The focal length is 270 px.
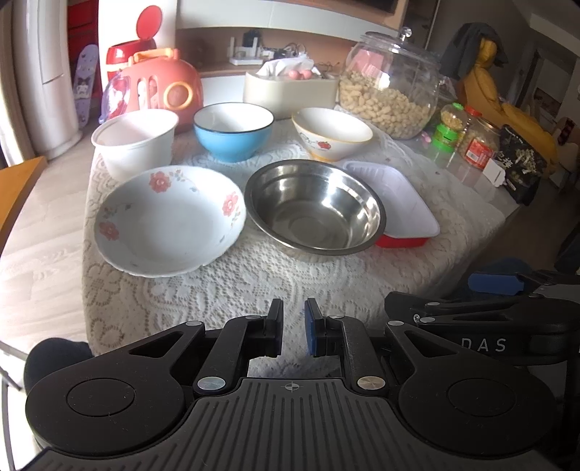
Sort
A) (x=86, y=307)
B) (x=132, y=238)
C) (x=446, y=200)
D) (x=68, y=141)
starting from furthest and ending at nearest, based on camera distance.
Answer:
(x=68, y=141) > (x=446, y=200) > (x=132, y=238) > (x=86, y=307)

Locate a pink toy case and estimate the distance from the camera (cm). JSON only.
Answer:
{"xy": [159, 91], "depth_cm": 39.7}

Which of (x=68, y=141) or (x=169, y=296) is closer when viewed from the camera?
(x=169, y=296)

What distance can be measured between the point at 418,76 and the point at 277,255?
1.839 feet

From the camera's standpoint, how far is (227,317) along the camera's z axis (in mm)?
255

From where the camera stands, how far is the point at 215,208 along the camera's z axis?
13.39 inches

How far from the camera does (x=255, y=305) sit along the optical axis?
0.269 m

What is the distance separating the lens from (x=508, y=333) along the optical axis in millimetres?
83

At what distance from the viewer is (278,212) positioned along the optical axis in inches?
14.44

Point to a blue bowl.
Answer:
[233, 130]

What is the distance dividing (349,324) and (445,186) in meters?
0.544

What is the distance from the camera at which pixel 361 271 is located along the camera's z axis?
1.051 feet

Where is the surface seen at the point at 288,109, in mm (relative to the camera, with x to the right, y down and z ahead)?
(-6, -300, 577)

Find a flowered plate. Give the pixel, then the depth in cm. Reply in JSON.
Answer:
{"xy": [166, 220], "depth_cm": 32.2}

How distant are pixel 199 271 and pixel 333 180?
0.214 meters

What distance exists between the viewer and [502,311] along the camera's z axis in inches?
3.72

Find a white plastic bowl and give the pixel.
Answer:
[136, 139]

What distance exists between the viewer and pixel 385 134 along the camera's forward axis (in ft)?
1.873

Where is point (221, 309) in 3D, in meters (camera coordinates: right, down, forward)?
(-0.070, 0.071, 0.259)

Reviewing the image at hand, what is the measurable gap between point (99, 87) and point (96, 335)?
72.62 inches

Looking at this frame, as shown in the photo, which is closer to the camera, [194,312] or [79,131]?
[194,312]

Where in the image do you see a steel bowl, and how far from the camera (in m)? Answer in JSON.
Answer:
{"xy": [313, 206], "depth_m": 0.379}
